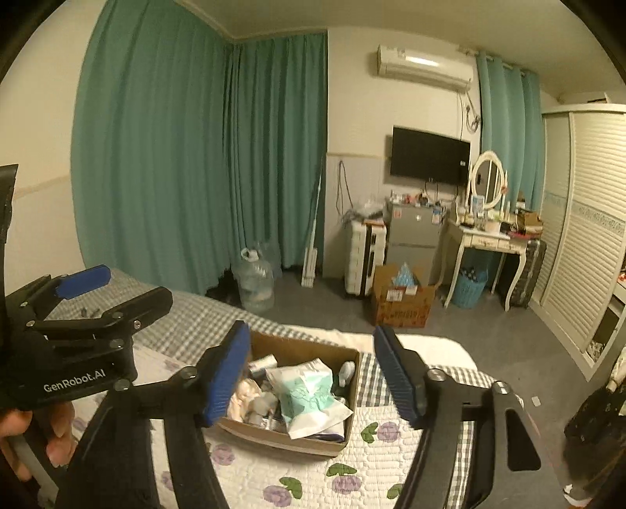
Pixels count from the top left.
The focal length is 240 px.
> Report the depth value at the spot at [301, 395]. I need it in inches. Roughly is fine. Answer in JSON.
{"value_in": 12}
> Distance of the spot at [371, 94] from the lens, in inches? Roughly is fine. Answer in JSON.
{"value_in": 65}
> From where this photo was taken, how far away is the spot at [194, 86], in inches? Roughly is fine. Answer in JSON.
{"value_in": 51}
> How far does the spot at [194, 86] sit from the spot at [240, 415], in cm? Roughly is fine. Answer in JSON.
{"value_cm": 202}
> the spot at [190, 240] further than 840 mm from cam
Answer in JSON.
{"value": true}
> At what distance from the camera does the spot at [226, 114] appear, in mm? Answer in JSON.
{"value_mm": 1833}
